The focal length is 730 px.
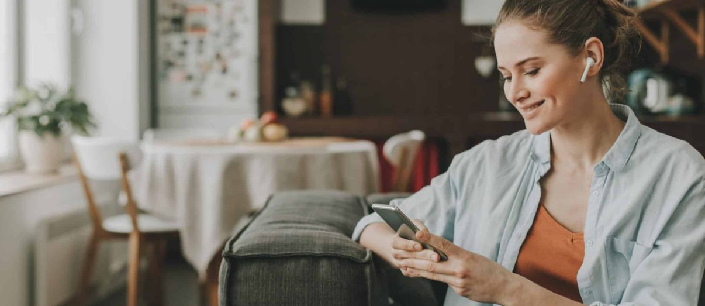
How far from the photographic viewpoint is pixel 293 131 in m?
4.55

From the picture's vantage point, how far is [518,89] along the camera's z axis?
122cm

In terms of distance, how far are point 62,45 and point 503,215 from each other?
10.7 feet

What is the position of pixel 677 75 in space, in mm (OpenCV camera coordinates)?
(1855, -444, 4168)

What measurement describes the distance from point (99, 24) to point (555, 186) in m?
3.43

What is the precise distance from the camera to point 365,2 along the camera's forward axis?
16.1ft

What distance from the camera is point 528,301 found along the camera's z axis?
1148 millimetres

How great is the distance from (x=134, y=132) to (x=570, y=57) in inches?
135

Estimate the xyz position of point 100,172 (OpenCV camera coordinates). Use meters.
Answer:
(-1.04, 0.08, 3.01)

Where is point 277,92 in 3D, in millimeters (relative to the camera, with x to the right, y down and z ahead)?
(-510, -413, 4957)

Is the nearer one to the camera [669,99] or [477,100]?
[669,99]

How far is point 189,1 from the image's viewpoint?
4621 millimetres

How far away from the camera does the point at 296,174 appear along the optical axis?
312 cm

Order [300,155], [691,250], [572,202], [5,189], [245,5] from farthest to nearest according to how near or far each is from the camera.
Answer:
[245,5] > [300,155] > [5,189] > [572,202] > [691,250]

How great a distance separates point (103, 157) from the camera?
2990mm

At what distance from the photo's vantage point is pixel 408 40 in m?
4.98

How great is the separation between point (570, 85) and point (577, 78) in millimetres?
22

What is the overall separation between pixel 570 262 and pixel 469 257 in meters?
0.22

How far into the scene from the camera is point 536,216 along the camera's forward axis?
52.3 inches

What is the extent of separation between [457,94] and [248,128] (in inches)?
76.1

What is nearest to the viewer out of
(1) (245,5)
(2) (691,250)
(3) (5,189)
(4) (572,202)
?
(2) (691,250)

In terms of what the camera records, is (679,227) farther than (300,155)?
No
